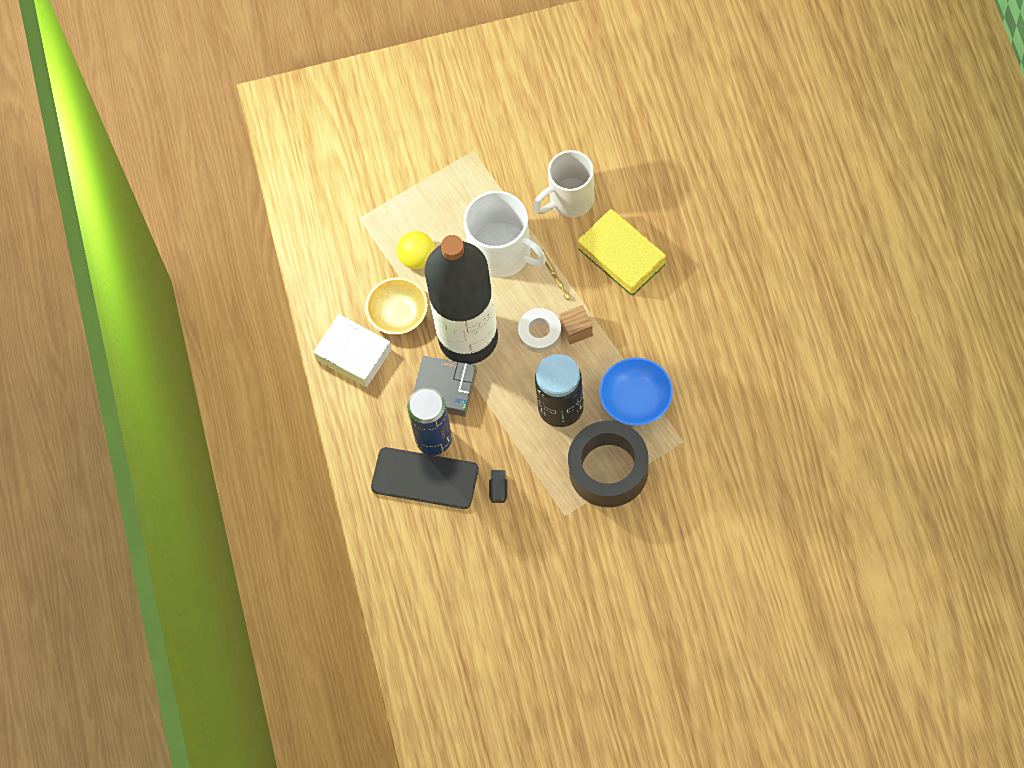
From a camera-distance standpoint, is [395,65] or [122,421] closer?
[122,421]

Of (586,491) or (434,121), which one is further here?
(434,121)

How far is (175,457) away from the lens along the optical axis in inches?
141.87

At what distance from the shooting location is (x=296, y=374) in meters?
4.250

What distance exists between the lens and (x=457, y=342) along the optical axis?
11.450ft

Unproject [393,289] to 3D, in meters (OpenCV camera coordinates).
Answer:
(-0.174, -0.139, 3.601)

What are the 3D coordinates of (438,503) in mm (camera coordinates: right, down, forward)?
(-104, 169, 3477)

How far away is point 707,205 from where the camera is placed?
3.639 meters

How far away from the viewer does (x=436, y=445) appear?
11.398 ft

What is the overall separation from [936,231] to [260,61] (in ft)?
4.750

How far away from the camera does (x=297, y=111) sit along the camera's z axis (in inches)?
147.10

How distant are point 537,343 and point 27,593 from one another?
1.107 m

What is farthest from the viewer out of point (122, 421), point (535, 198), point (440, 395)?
point (535, 198)

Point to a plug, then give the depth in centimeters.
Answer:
(498,486), 347.1 centimeters

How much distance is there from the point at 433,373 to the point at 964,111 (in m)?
0.895

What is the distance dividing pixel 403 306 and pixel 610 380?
0.328 metres

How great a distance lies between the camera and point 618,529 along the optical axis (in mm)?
3455

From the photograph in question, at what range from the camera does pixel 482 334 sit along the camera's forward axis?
348.4cm
